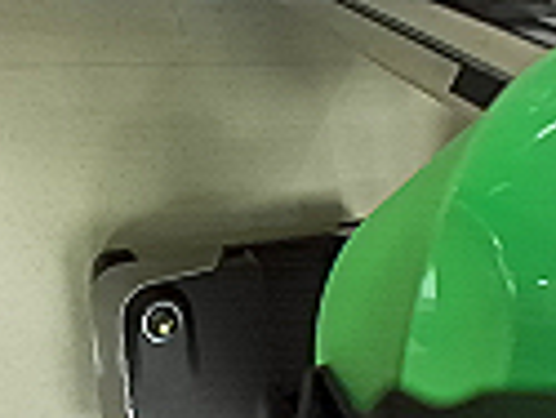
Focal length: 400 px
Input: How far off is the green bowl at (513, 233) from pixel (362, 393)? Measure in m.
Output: 0.115
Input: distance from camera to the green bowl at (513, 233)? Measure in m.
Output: 0.193
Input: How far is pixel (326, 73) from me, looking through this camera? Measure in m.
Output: 1.093
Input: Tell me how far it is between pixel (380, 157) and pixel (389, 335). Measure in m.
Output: 1.114
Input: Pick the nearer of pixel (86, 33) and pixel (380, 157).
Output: pixel (86, 33)
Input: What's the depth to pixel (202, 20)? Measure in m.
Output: 0.912
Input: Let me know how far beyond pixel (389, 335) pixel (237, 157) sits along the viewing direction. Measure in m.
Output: 0.826
